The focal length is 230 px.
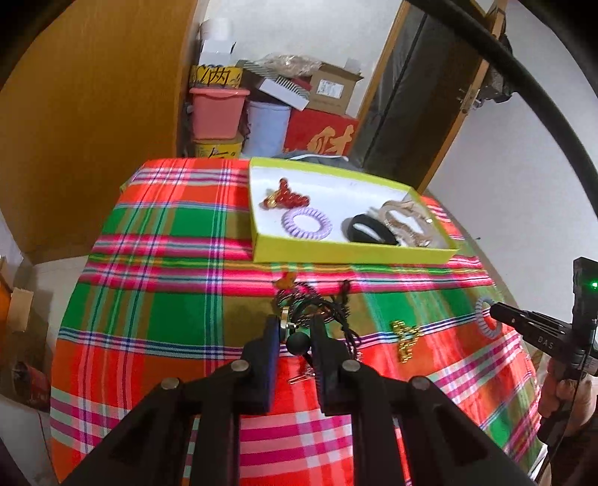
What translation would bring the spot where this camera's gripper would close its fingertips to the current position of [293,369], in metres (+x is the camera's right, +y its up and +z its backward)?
(-0.002, -0.043, -0.020)

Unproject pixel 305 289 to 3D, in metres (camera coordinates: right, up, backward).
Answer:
(0.007, -0.025, -0.201)

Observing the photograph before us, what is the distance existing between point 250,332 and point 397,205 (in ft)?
0.789

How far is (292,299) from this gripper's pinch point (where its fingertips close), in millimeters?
59

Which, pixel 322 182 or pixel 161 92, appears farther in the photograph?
pixel 161 92

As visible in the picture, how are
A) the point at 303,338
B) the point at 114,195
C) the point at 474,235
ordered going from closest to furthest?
the point at 303,338, the point at 114,195, the point at 474,235

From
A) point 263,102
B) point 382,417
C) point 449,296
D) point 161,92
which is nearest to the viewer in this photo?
point 382,417

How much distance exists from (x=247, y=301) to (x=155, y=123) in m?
0.578

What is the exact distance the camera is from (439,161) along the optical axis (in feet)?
3.176

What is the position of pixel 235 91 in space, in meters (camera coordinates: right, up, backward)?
(-0.219, 0.609, -0.640)

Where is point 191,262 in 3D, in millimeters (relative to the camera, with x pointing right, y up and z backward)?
(-93, -1, -188)

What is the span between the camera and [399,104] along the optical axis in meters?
1.398

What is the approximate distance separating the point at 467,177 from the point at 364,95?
1097 mm

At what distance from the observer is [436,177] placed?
66.95 inches

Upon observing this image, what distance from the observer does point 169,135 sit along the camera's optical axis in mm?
486

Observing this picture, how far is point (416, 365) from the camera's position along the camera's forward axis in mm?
174

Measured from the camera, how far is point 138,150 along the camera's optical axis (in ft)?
1.543

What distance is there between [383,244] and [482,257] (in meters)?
1.782

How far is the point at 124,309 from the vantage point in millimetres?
140

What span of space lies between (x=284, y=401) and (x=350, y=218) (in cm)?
22.9

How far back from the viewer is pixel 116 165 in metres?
0.463

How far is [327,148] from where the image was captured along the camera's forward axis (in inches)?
44.05

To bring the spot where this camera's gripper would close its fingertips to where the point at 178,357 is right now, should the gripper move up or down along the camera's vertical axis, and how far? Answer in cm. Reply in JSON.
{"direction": "down", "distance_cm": 3.1}

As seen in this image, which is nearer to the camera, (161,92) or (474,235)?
(161,92)

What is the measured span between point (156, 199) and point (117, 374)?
0.198m

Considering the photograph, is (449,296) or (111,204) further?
(111,204)

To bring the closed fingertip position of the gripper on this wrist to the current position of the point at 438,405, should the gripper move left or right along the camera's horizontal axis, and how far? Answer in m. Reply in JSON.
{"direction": "right", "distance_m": 0.046}
